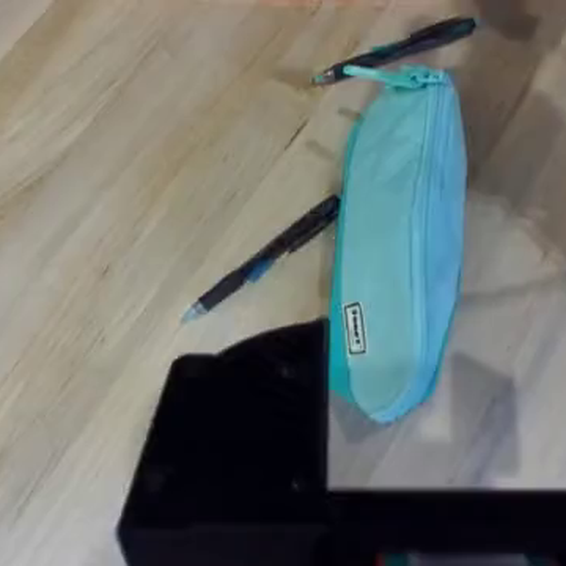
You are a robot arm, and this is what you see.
Comparing the bag and the pen at pixel [315, 220], the more distant object is the pen.
The direct distance between the bag at pixel [395, 277] and the small white printed label at pixel [354, 308] works out to 42 millimetres.
The real width of the bag is roughly 80 millimetres.
The small white printed label at pixel [354, 308] sits 365 millimetres from the camera.
